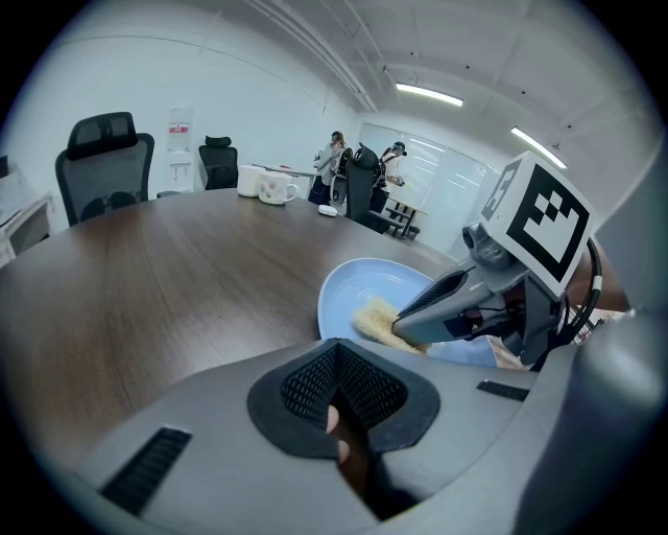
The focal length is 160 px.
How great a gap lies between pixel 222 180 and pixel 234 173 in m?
0.266

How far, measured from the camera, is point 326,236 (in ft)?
1.203

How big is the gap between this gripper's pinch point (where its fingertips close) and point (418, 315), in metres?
0.073

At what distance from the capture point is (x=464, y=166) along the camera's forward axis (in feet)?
10.254

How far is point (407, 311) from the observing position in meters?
0.160

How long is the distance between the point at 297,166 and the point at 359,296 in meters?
3.640

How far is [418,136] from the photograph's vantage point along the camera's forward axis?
3430mm

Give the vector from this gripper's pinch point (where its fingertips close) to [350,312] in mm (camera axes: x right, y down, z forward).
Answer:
(9, 6, 76)

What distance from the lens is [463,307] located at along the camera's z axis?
9.5cm

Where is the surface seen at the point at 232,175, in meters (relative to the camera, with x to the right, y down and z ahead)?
(-1.402, -1.197, 1.749)

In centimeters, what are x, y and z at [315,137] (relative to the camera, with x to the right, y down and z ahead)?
(-46.7, -290.3, 306.1)

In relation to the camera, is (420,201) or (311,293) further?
(420,201)

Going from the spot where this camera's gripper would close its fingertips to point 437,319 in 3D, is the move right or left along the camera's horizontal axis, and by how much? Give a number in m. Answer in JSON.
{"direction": "right", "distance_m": 0.075}

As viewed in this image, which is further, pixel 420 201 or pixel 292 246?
pixel 420 201

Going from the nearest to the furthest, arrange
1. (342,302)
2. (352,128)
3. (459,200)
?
(342,302), (459,200), (352,128)

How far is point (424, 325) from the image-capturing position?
0.123 m

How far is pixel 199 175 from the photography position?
5.113 feet

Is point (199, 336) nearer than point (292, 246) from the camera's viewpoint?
Yes

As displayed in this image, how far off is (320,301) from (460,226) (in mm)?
4987

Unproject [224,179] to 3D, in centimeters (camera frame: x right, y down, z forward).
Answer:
(-142.3, -108.1, 164.1)

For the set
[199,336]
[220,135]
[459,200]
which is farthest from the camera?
[459,200]

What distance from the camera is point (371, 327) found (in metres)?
0.153

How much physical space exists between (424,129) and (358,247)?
17.407ft

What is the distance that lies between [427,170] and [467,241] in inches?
194.05

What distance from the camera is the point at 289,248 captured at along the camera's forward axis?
0.279 m

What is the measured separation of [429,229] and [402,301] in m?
4.667
